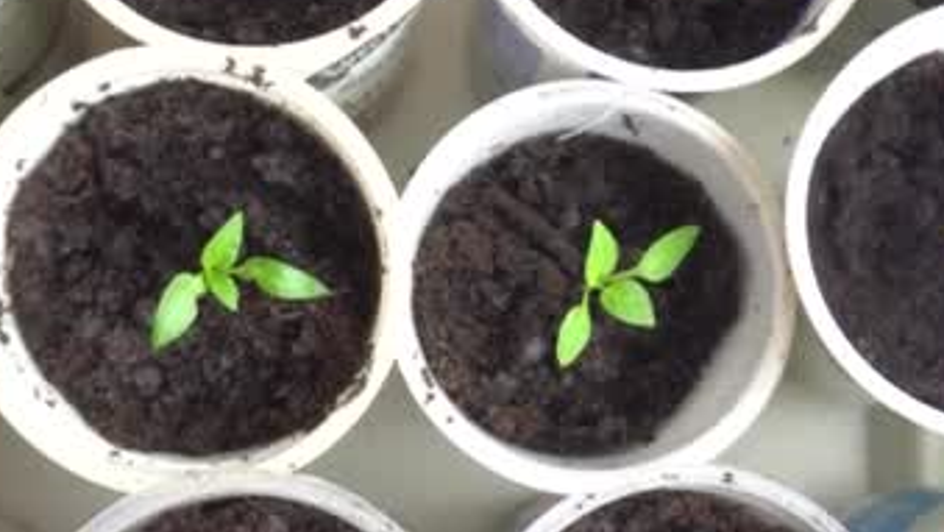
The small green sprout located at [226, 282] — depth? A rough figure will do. 10 in.
